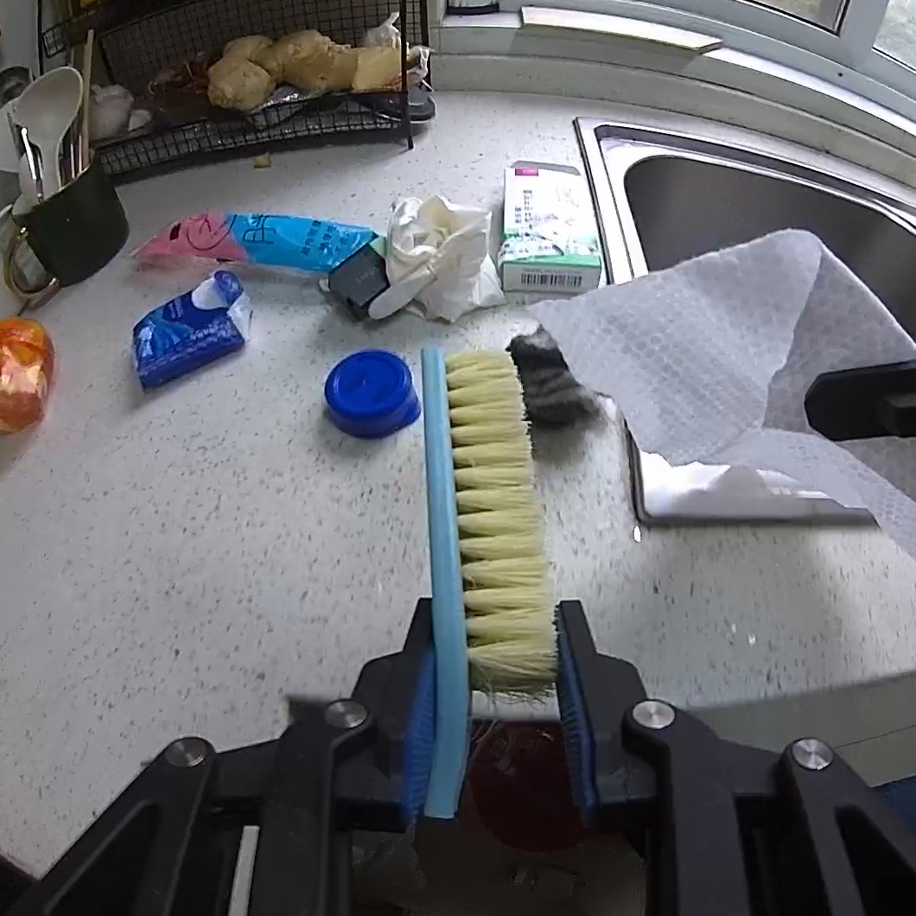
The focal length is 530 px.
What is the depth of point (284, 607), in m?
0.212
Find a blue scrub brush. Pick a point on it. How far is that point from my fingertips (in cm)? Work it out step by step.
Where the fingertips would meet: pixel (492, 615), depth ≈ 13.1 cm
Blue scrub brush: pixel (487, 500), depth ≈ 11.0 cm
Ahead = object depth - fingertip depth = 11.0 - 13.1 = -2.1 cm
Right of the fingertips ≈ -0.1 cm
Down from the fingertips ≈ -3.0 cm
Total distance = sqrt(ahead^2 + right^2 + down^2) = sqrt((-2.1)^2 + (-0.1)^2 + (-3.0)^2) = 3.7 cm
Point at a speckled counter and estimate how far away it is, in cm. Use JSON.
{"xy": [141, 570], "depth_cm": 21.4}
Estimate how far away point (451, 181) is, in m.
0.356
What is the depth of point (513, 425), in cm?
11.9
